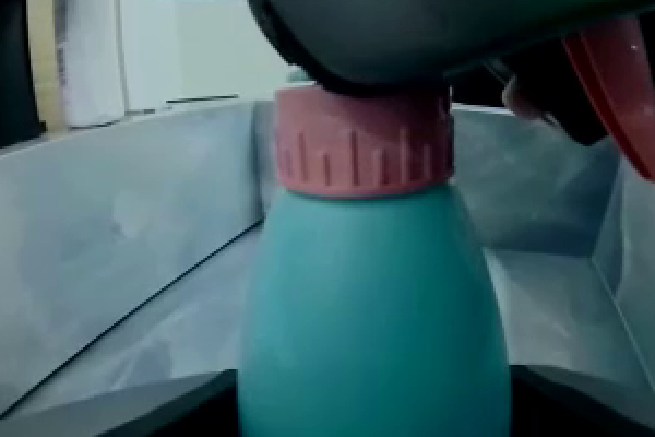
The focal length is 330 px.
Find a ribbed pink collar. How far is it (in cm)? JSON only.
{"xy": [361, 138], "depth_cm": 5.4}
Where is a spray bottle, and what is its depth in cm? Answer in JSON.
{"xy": [376, 374], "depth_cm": 5.4}
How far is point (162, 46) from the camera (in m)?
0.332
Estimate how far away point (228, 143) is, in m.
0.281
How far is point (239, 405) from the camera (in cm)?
6.8
